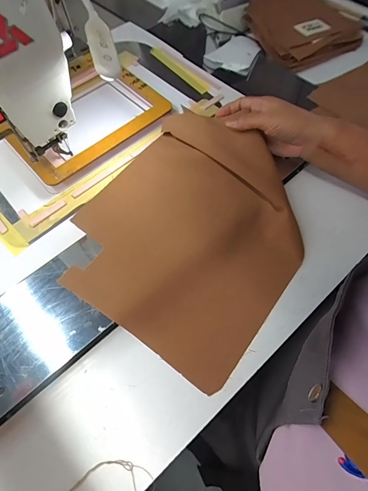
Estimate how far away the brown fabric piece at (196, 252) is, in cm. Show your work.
Edges: (262, 138), (120, 326)
True span ~ 31.9 cm
Apparent span = sqrt((262 - 120)**2 + (326 - 138)**2) = 236 px
Focal length ~ 310 px
Distance from the camera = focal length * true span / apparent span = 310 * 31.9 / 236 = 41.9 cm
